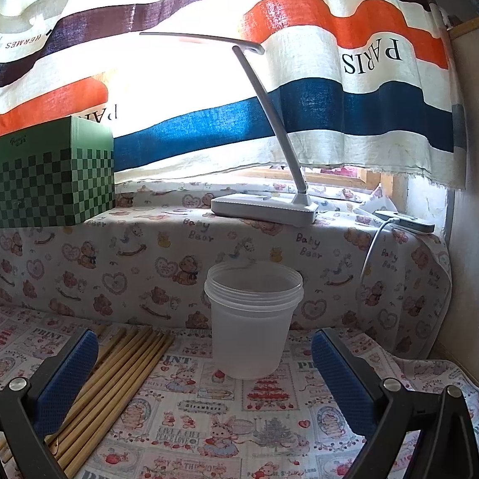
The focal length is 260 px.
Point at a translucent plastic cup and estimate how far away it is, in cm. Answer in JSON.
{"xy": [253, 319], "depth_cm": 21.4}
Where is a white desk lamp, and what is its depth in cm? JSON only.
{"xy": [264, 205], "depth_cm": 28.5}
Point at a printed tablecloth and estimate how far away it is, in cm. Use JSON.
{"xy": [205, 428], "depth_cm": 18.1}
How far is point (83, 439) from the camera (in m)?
0.150
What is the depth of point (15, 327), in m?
0.293
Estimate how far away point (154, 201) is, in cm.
39.6
